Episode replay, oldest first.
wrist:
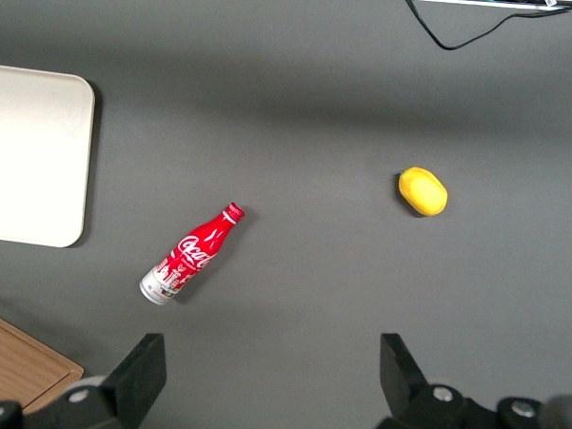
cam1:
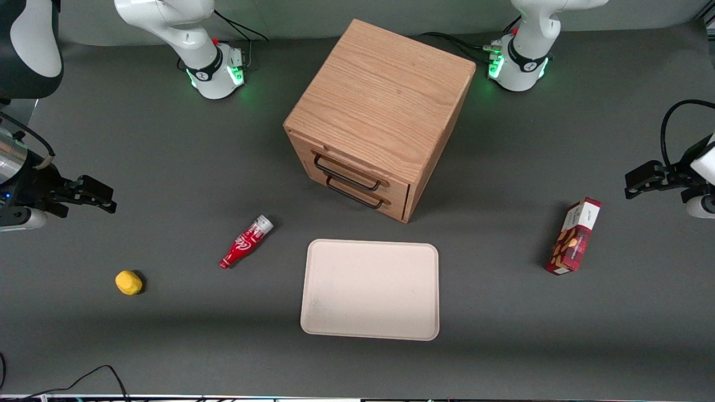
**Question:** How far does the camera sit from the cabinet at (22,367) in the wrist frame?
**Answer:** 543 millimeters.

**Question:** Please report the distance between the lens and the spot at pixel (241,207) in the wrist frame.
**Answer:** 584 millimeters.

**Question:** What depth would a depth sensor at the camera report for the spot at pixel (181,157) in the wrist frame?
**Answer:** 582 millimeters.

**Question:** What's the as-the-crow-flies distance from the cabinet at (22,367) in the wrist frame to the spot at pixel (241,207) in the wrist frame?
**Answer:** 400 millimeters.

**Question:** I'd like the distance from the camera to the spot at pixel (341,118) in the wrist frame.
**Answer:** 573 millimeters.

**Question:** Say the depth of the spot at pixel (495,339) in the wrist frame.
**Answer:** 592 millimeters.

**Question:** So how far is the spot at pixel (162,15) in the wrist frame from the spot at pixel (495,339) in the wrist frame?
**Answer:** 743 millimeters.

